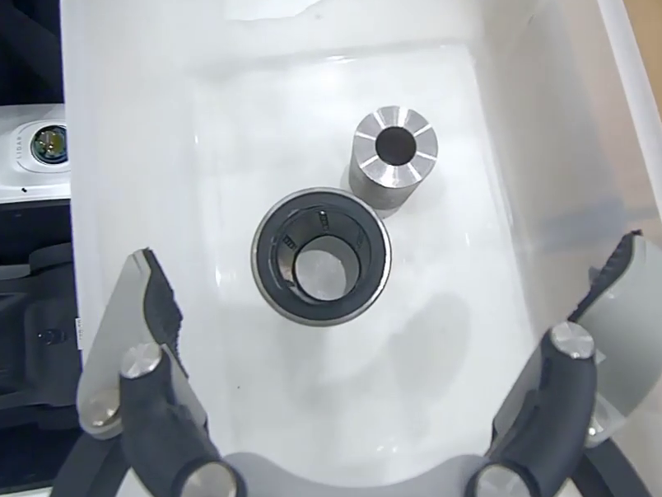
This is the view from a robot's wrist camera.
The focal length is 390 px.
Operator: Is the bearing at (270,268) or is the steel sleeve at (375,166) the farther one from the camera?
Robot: The steel sleeve is the farther one.
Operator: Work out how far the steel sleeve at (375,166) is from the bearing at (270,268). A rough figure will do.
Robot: Looks like 6 cm.
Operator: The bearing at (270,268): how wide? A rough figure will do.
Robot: It measures about 5 cm.
